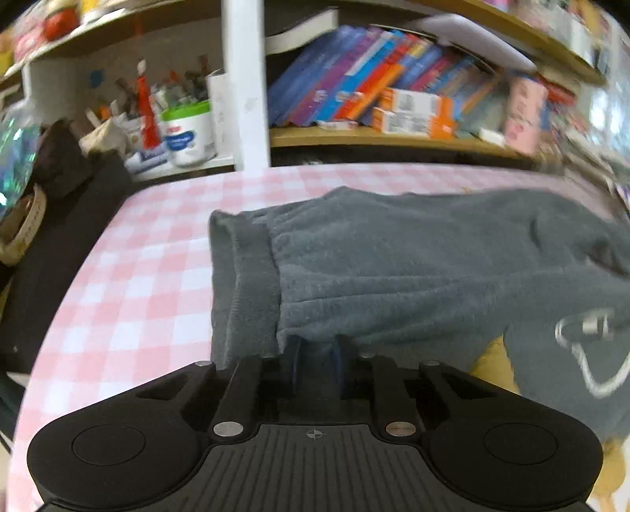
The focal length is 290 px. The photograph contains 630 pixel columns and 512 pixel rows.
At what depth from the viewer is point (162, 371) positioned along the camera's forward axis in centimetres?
15.5

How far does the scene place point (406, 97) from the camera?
0.395m

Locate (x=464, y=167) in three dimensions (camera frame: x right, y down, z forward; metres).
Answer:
(0.259, -0.181, 0.445)

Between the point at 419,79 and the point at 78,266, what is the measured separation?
589 millimetres

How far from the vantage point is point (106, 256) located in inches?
9.61

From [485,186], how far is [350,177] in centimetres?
21.8

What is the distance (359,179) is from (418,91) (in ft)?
0.818

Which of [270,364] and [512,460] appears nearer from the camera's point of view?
[512,460]

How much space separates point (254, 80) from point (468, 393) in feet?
1.306

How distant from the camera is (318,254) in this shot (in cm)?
20.1

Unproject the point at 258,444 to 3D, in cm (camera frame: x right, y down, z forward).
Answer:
(-1.2, 3.7, 5.5)

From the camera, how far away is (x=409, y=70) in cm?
41.6

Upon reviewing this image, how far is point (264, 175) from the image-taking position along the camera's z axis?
381mm

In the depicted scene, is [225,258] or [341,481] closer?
[341,481]

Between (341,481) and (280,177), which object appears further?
(280,177)

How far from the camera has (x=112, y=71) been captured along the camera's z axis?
437 millimetres

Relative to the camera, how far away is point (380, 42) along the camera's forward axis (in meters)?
0.378

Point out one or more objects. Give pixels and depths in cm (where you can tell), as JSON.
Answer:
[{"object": "pink-and-white checked tablecloth", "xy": [130, 284], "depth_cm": 21.4}, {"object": "ribbed hem band", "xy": [240, 291]}, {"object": "grey fleece sweatshirt", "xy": [414, 268]}]
